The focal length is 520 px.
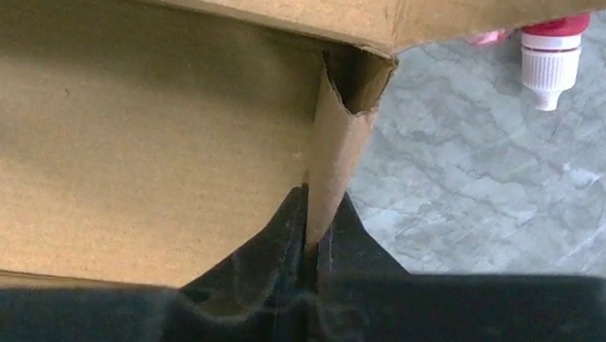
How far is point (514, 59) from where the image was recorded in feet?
0.537

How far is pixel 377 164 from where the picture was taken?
0.566ft

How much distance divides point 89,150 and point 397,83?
3.69 inches

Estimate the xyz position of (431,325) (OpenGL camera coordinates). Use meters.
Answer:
(0.008, -0.009, -0.032)

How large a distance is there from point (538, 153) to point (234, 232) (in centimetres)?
10.9

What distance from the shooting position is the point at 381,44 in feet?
0.353

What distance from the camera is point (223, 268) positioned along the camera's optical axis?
3.50 inches

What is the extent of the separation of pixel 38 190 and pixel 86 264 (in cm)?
2.8

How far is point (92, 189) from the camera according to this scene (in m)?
0.158

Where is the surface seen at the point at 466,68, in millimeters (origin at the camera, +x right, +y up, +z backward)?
(53, 33, -163)

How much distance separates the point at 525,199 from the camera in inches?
7.33

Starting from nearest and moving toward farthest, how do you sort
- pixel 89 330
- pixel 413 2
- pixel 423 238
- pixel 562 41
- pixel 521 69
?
pixel 89 330, pixel 413 2, pixel 562 41, pixel 521 69, pixel 423 238

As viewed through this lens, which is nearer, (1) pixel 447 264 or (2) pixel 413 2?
(2) pixel 413 2

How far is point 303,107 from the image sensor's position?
156 millimetres

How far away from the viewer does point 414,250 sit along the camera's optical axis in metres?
0.188

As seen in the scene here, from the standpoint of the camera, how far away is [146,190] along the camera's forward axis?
0.525 feet

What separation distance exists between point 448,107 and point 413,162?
22 mm

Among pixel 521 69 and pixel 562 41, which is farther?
pixel 521 69

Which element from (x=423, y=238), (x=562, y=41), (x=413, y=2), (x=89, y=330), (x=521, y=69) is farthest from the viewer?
(x=423, y=238)

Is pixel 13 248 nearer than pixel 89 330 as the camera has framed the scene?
No

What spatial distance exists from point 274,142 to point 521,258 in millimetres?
109

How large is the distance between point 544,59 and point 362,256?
9.6 centimetres

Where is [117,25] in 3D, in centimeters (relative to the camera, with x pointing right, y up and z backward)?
(-5.0, 4.0, -14.3)
